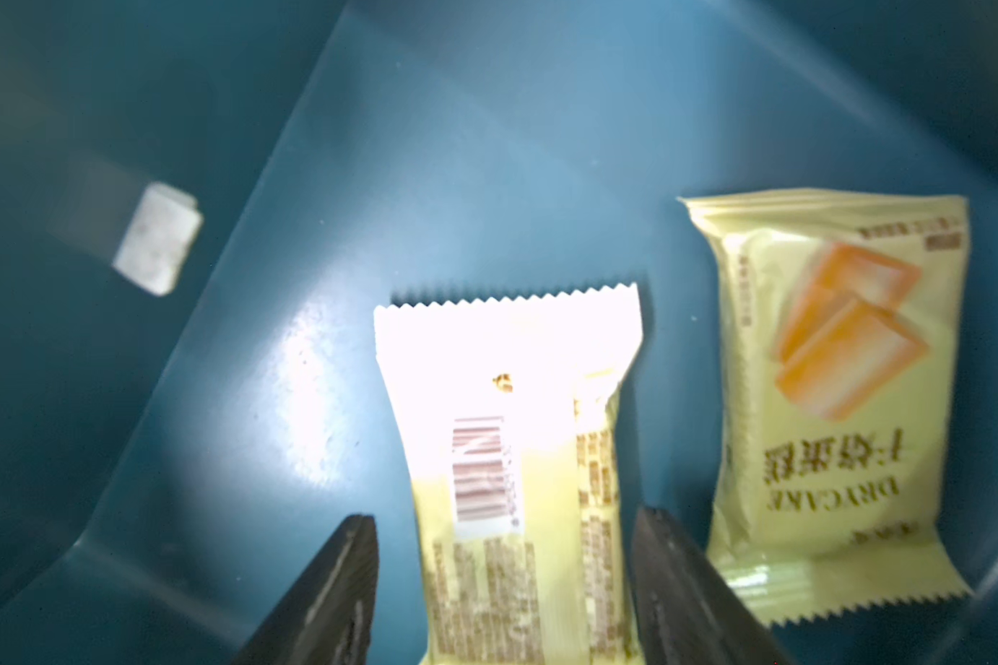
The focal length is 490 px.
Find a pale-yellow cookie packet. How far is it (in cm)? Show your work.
Location: (842, 269)
Opposite edges: (824, 190), (853, 608)
Apparent size = sqrt((853 - 824)^2 + (608 - 190)^2) = 419 px
True size ≈ 8.5 cm
Distance from the camera = focal length * true size / apparent size = 490 * 8.5 / 419 = 9.9 cm
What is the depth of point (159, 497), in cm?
12.0
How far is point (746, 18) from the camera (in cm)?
10.8
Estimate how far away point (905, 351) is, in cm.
9.8
